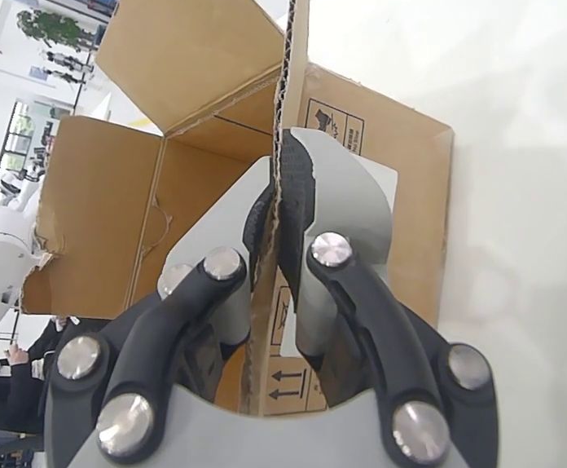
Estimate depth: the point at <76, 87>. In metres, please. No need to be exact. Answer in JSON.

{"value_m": 6.14}

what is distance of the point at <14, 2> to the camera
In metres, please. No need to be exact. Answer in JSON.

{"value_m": 5.36}

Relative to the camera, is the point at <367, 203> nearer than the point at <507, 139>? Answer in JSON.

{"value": true}

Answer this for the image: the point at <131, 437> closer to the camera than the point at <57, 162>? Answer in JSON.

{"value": true}

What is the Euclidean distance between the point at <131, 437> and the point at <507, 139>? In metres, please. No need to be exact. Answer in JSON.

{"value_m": 0.30}

